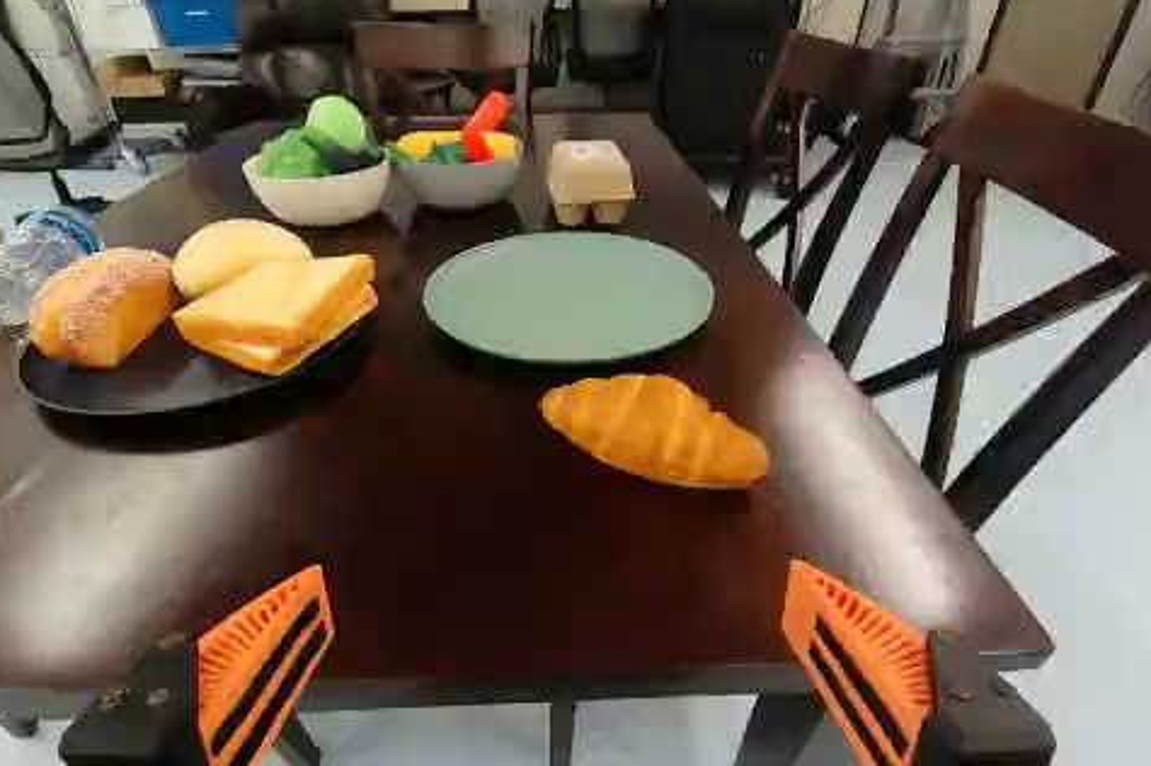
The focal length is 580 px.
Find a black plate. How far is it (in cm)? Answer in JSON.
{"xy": [163, 379], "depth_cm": 42.7}
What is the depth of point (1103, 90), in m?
3.82
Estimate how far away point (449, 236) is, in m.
0.66
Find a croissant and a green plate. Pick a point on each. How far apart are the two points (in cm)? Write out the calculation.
Croissant: pixel (648, 427), depth ≈ 32.8 cm
Green plate: pixel (551, 296), depth ≈ 52.3 cm
Gap across the image ≈ 13.5 cm
Depth gap = 52.3 − 32.8 = 19.5 cm
Distance = √(gap across the image² + depth gap²) = √(13.5² + 19.5²) = 23.7 cm
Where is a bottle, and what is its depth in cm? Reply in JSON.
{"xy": [8, 272], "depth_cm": 46.6}
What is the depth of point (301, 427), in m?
0.39
